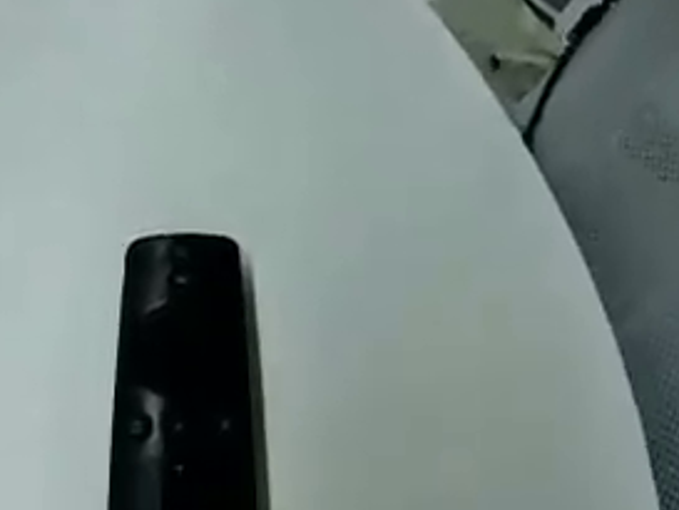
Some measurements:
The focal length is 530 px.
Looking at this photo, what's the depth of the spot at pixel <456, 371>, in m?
That's 0.17 metres.
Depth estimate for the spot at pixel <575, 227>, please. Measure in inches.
That's 10 inches.
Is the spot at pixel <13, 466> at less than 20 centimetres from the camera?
yes
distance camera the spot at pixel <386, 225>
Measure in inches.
Roughly 8 inches from the viewpoint.
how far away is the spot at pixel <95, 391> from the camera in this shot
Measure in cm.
14 centimetres or so.
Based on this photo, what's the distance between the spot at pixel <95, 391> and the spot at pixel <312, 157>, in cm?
I get 14 centimetres.
